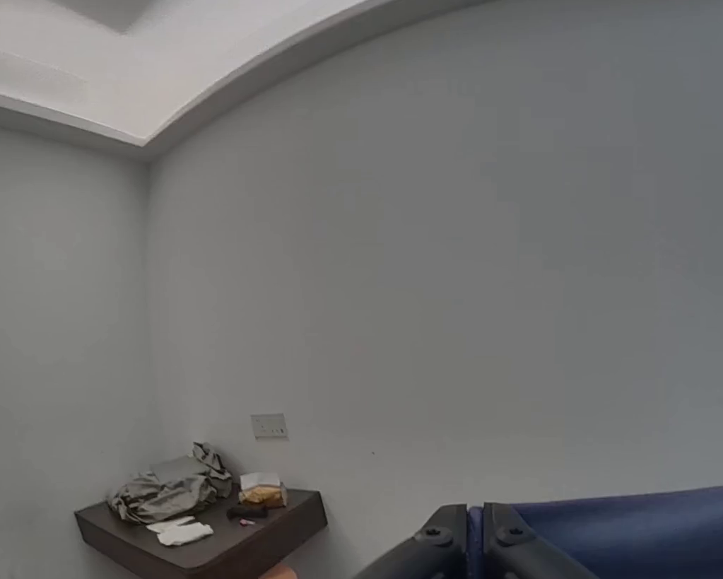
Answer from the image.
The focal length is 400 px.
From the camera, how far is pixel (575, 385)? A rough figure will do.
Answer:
0.94 m.
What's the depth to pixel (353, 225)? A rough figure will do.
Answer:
1.32 m.
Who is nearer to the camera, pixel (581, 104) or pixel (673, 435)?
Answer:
Pixel (673, 435).
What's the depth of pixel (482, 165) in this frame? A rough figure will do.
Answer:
1.12 m.
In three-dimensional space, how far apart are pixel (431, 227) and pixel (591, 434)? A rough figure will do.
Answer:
0.76 m.
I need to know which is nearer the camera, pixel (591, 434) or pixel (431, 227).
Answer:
Pixel (591, 434).
